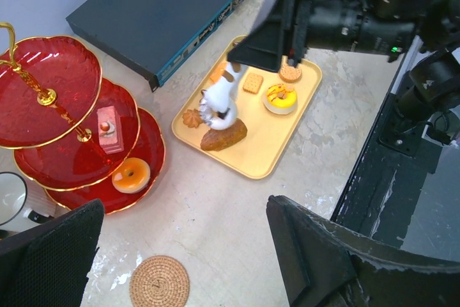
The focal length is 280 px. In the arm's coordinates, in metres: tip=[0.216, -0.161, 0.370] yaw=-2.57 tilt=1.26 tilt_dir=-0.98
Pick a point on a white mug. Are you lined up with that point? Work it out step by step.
White mug: pixel (13, 207)
Where the gripper would land if lowered straight down: (209, 256)
Error right in the picture ≈ -0.314 m
Error up in the picture ≈ 0.068 m
Picture right, in the arm's axes = (cos(yaw), sin(yaw)) = (cos(-2.57), sin(-2.57)) = (-0.841, -0.541)
Picture up, in the arm's axes = (-sin(yaw), cos(yaw)) = (0.541, -0.841)
Move = error right × picture right + error up × picture up = -0.314 × (-0.841, -0.541) + 0.068 × (0.541, -0.841) = (0.301, 0.113) m
Target = tip + move = (0.216, -0.161) + (0.301, 0.113) = (0.517, -0.048) m
Distance to move = √(0.301² + 0.113²) = 0.322 m
Lined up (within 0.02 m)? 0.322 ≥ 0.02, so no
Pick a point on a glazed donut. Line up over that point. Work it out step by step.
Glazed donut: pixel (131, 176)
Where the gripper would land if lowered straight down: (209, 256)
Error right in the picture ≈ -0.138 m
Error up in the picture ≈ 0.133 m
Picture right, in the arm's axes = (cos(yaw), sin(yaw)) = (cos(-2.57), sin(-2.57)) = (-0.841, -0.541)
Picture up, in the arm's axes = (-sin(yaw), cos(yaw)) = (0.541, -0.841)
Move = error right × picture right + error up × picture up = -0.138 × (-0.841, -0.541) + 0.133 × (0.541, -0.841) = (0.188, -0.037) m
Target = tip + move = (0.216, -0.161) + (0.188, -0.037) = (0.404, -0.198) m
Distance to move = √(0.188² + (-0.037)²) = 0.192 m
Lined up before moving (within 0.02 m)? 0.192 ≥ 0.02, so no
